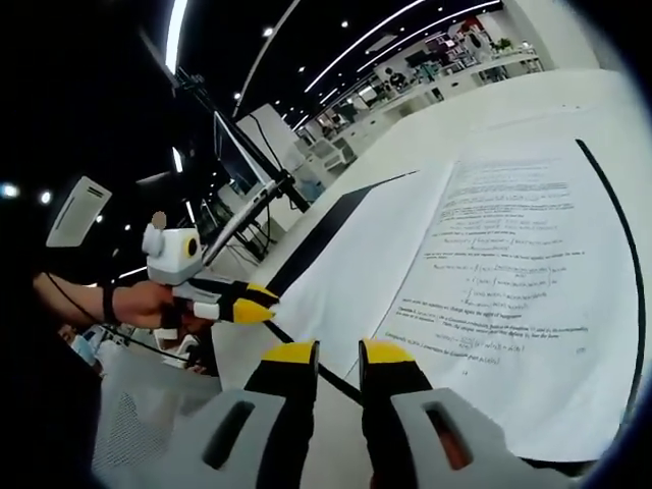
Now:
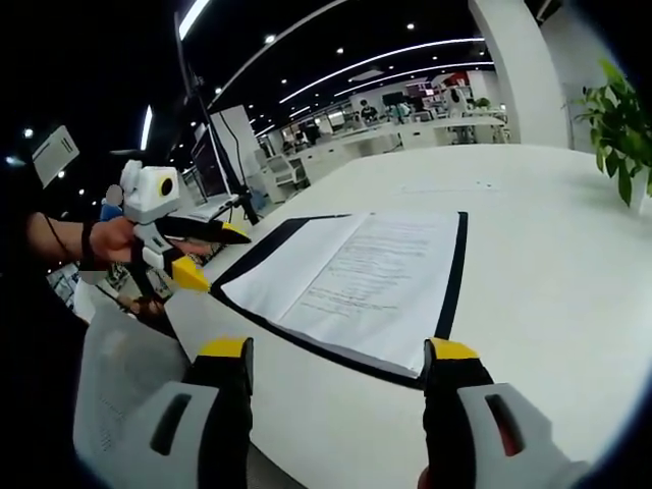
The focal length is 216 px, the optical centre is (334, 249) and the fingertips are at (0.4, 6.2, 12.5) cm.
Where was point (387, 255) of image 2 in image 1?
[519, 214]
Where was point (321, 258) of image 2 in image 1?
[407, 237]
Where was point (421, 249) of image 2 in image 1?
[563, 196]
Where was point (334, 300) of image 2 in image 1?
[455, 323]
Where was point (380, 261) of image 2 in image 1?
[512, 227]
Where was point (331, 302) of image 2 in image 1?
[450, 328]
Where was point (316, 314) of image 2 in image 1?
[427, 357]
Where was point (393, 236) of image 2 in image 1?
[511, 183]
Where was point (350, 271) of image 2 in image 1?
[468, 255]
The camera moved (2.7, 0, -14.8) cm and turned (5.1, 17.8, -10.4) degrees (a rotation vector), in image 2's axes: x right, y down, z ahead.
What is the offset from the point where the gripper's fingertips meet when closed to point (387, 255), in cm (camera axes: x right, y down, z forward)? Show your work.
Match in image 1: (519, 214)
Lens distortion: too large to triangulate
Estimated depth ≈ 31.0 cm
Right of the camera ≈ 7.8 cm
Down from the camera ≈ 0.9 cm
Offset = (right, down, depth) − fingertips = (7.8, 0.9, 31.0) − (0.4, 6.2, 12.5) = (7.4, -5.3, 18.5) cm
Would the fingertips close on that exact spot? no
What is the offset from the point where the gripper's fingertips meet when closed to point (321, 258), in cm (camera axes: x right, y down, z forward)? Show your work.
Match in image 1: (407, 237)
Lens distortion: too large to triangulate
Estimated depth ≈ 37.0 cm
Right of the camera = (x − centre x) × depth / focal length = (321 − 334) × 37.0 / 216 = -2.2 cm
Down from the camera = (y − centre y) × depth / focal length = (258 − 249) × 37.0 / 216 = 1.5 cm
Offset = (right, down, depth) − fingertips = (-2.2, 1.5, 37.0) − (0.4, 6.2, 12.5) = (-2.6, -4.7, 24.5) cm
Would the fingertips close on that exact spot? no
